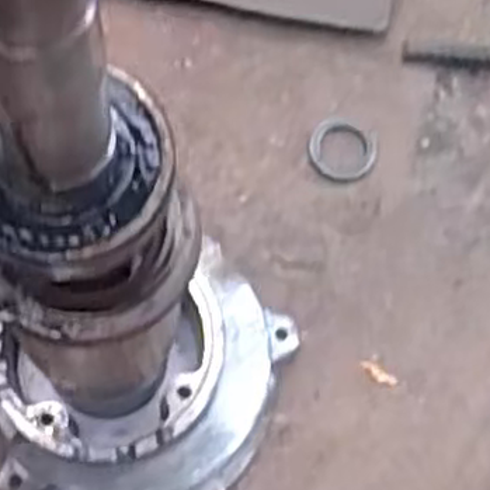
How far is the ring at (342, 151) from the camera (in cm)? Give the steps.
Edges: (306, 151), (377, 151)
Physical size ≈ 5.0 cm
Size in the image = 377 - 306 = 71 px
Focal length ≈ 970 px
Distance from the camera = focal length * physical size / size in the image = 970 * 5.0 / 71 = 68.3 cm
